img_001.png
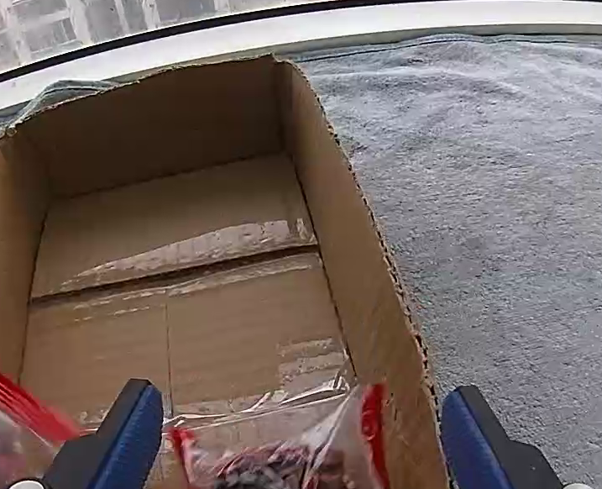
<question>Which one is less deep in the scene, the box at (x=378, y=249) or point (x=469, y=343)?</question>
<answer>the box at (x=378, y=249)</answer>
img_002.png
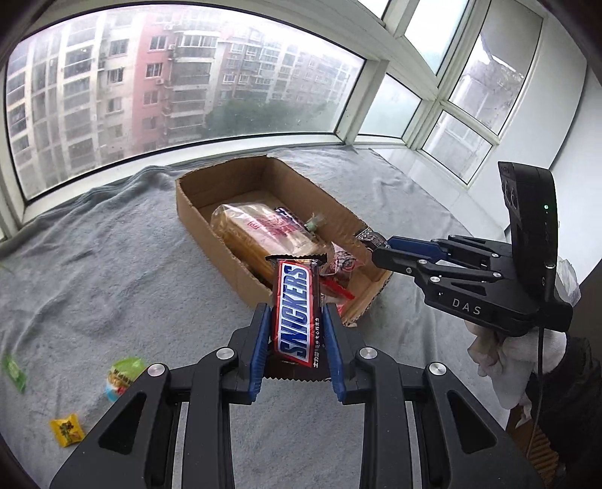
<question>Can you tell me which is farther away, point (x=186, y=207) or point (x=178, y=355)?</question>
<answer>point (x=186, y=207)</answer>
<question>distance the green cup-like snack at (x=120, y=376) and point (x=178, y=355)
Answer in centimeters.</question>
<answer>6.2 centimeters</answer>
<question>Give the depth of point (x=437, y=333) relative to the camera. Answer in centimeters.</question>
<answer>27.9 centimeters</answer>
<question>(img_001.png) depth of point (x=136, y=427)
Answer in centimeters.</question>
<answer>9.4 centimeters</answer>
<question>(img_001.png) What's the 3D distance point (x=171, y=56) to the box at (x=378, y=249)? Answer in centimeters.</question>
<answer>28.5 centimeters</answer>
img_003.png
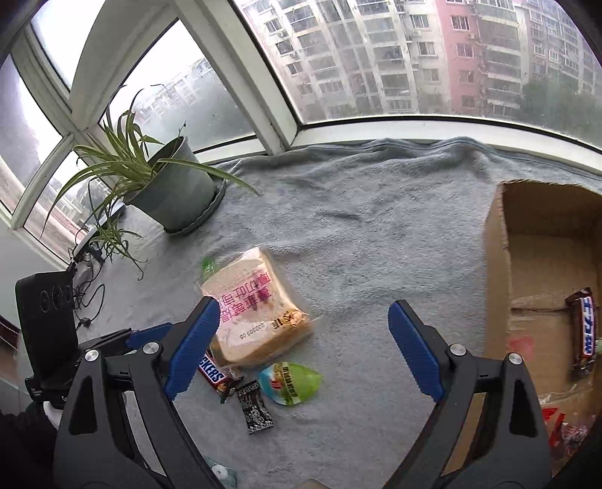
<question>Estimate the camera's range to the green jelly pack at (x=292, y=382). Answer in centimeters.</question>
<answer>15.4 centimeters</answer>
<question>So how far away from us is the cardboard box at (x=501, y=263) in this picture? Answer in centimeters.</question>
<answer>11.0 centimeters</answer>
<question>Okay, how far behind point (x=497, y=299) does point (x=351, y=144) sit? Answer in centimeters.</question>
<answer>19.6 centimeters</answer>
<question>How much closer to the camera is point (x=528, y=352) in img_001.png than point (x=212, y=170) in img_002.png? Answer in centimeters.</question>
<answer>8.0 centimeters</answer>
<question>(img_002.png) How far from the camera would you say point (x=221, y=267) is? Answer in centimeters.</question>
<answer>23.8 centimeters</answer>
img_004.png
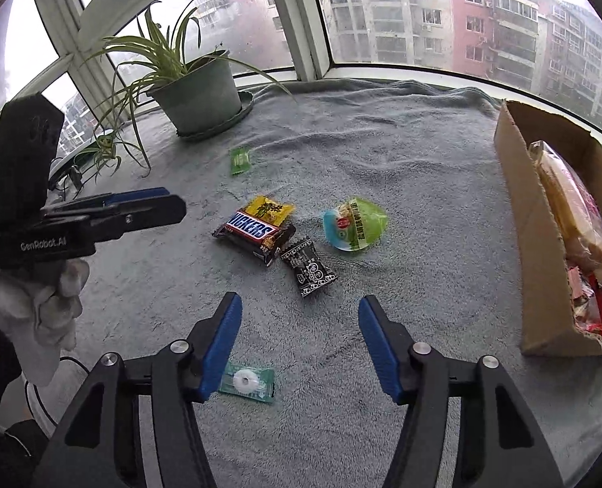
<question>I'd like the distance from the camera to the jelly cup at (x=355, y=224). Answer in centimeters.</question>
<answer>18.2 centimeters</answer>
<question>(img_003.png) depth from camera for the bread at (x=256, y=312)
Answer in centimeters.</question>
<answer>18.0 centimeters</answer>
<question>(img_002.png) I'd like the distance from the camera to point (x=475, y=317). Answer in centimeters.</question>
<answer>10.5 centimeters</answer>
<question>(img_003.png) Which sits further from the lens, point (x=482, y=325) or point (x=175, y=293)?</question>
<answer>point (x=175, y=293)</answer>
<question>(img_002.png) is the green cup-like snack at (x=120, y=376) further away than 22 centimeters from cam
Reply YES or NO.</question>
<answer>NO</answer>
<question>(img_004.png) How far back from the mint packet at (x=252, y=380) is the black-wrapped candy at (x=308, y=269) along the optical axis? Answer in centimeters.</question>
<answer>3.2 centimeters</answer>
